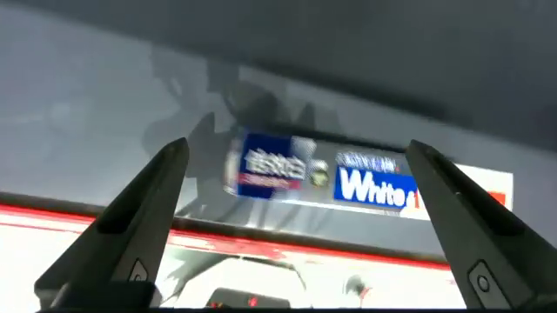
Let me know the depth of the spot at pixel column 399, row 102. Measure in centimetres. Approximately 27.8 centimetres
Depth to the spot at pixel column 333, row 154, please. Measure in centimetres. Approximately 19.2 centimetres
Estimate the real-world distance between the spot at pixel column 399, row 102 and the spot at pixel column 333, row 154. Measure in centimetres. Approximately 13.0 centimetres
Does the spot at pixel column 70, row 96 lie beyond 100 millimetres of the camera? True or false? True
